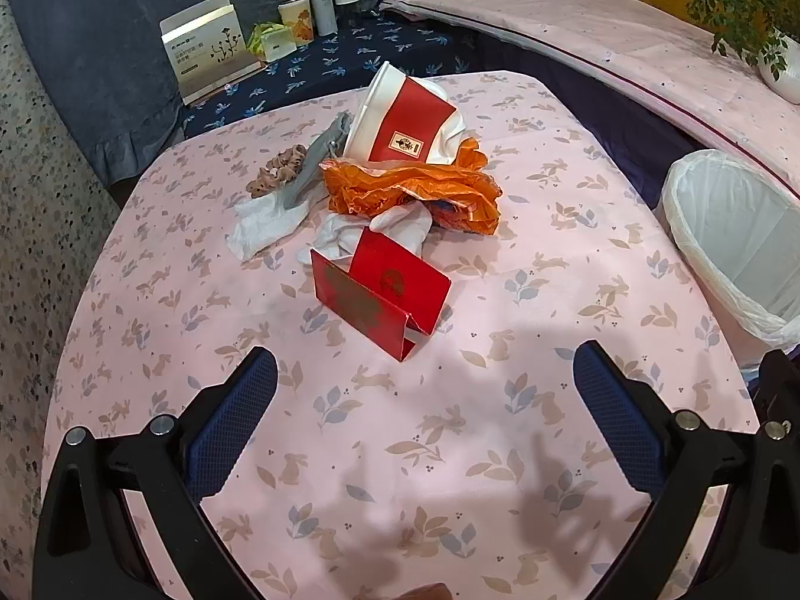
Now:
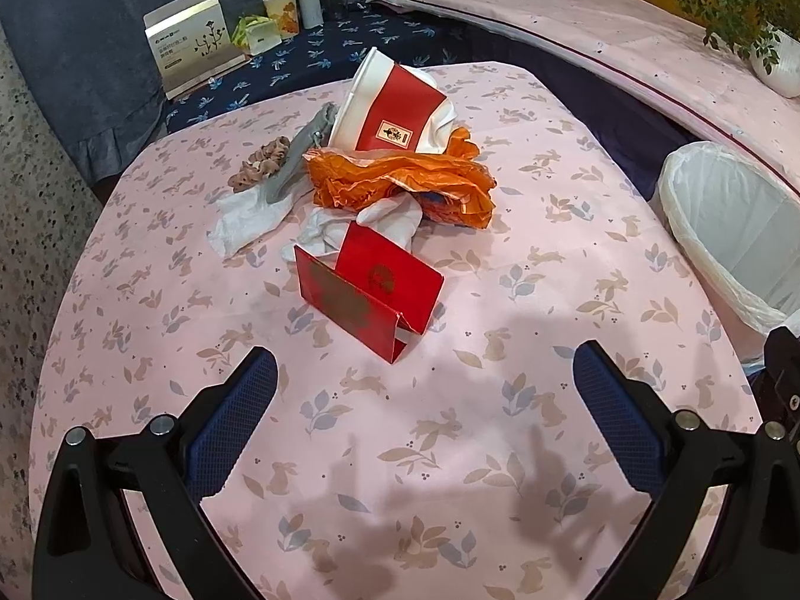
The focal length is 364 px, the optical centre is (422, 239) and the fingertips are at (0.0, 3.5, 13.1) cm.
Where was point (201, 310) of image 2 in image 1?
[219, 310]
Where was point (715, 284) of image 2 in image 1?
[715, 290]
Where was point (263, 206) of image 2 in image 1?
[280, 211]
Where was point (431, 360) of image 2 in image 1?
[438, 359]
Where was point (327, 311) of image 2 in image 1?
[341, 312]
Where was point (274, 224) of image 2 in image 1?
[290, 228]
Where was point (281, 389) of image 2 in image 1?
[294, 385]
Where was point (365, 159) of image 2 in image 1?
[377, 169]
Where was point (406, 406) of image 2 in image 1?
[413, 402]
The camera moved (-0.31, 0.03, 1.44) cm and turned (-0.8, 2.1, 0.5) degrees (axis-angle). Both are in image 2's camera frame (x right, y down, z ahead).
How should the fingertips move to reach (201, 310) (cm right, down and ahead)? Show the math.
Same point in image 1: (219, 310)
Lens distortion: too large to triangulate
Depth ≈ 26.4 cm
Right of the camera ≈ -18.8 cm
Down from the camera ≈ 6.1 cm
From the fingertips = (right, down, depth) - fingertips = (-18.8, 6.1, 26.4) - (0.0, 3.5, 13.1) = (-18.8, 2.6, 13.3) cm
Would the fingertips close on that exact spot? no
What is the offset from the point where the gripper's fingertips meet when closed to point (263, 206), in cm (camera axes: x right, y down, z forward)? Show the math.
Same point in image 1: (280, 211)
Lens distortion: small
Without the rotation = (280, 211) rotated by (0.8, -2.1, -0.5) degrees = (264, 207)
Shift in x = 264 - 263 = 1 px, too small to triangulate
Depth ≈ 31.5 cm
Right of the camera ≈ -14.8 cm
Down from the camera ≈ -3.1 cm
From the fingertips = (right, down, depth) - fingertips = (-14.8, -3.1, 31.5) - (0.0, 3.5, 13.1) = (-14.8, -6.6, 18.4) cm
Would the fingertips close on that exact spot? no
